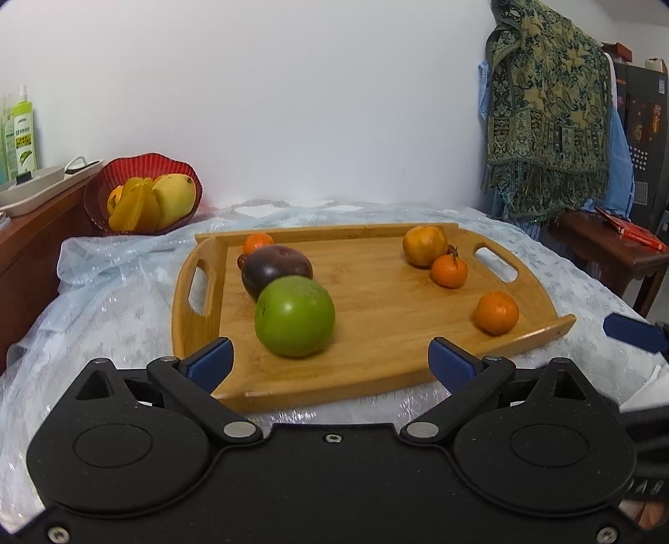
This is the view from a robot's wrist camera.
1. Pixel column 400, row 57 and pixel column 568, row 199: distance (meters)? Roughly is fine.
0.60 meters
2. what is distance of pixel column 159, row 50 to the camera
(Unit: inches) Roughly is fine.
18 inches
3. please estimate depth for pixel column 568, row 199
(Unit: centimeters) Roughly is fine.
70 centimeters
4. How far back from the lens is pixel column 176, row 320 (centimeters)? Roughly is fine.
21 centimeters
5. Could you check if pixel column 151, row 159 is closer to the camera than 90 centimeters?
yep
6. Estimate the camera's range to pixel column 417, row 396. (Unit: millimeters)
206 millimeters
